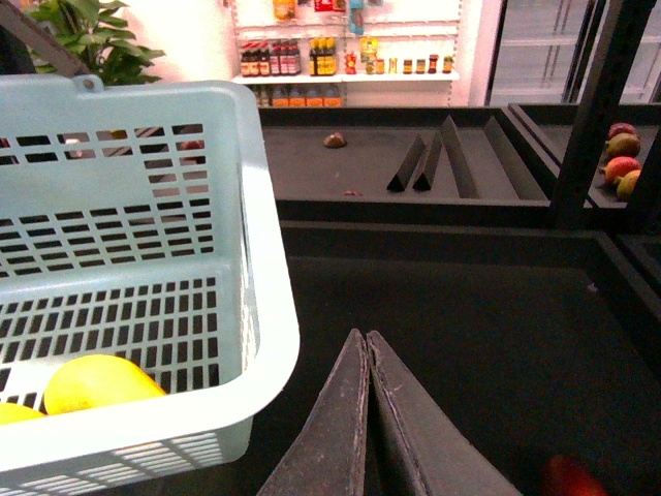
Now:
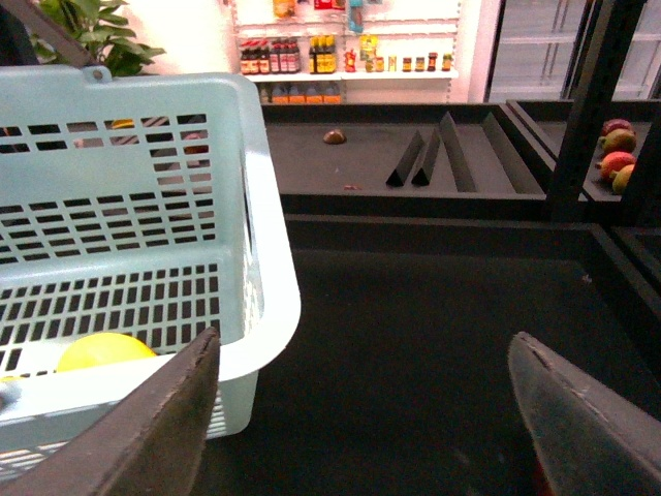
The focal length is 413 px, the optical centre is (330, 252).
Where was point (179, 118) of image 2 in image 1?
[174, 128]
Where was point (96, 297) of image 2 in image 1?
[89, 313]
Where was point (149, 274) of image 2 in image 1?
[144, 288]
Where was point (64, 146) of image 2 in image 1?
[55, 158]
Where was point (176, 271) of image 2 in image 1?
[172, 285]
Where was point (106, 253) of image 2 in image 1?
[101, 267]
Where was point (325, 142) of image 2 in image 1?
[326, 145]
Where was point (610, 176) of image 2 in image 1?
[615, 181]
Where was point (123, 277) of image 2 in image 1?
[118, 292]
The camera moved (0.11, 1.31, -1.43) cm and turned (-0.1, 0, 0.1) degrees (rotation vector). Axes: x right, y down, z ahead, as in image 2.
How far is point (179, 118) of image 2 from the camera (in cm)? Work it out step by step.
In image 1: (174, 128)
Lens distortion: small
With the camera's turn undone = (174, 128) rotated by (0.1, 0, -0.1) degrees = (174, 127)
Disparity in y = 127 − 118 = 9 px, too small to triangulate
Estimated depth ≈ 36.8 cm
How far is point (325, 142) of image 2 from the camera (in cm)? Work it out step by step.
In image 1: (326, 145)
Lens distortion: small
With the camera's turn undone = (326, 145) rotated by (0.1, 0, -0.1) degrees = (326, 144)
Disparity in y = 144 − 142 = 2 px, too small to triangulate
Estimated depth ≈ 136.9 cm
